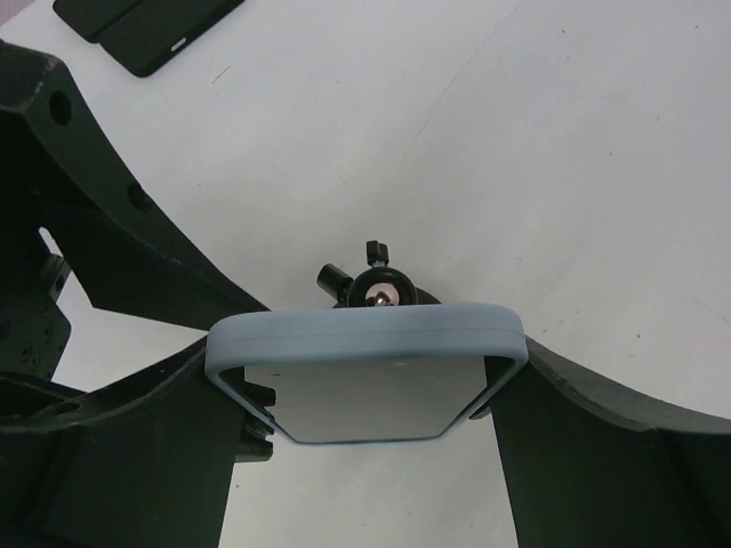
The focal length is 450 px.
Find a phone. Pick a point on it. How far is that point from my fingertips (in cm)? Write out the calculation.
Where the fingertips would meet: pixel (366, 327), depth ≈ 14.9 cm
Phone: pixel (379, 373), depth ≈ 10.7 cm
Ahead = object depth - fingertip depth = 10.7 - 14.9 = -4.2 cm
Right of the fingertips ≈ 0.3 cm
Down from the fingertips ≈ 0.6 cm
Straight-line distance = sqrt(ahead^2 + right^2 + down^2) = sqrt((-4.2)^2 + 0.3^2 + 0.6^2) = 4.3 cm
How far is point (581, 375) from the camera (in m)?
0.095
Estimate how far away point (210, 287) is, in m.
0.152
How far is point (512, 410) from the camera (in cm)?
11.5
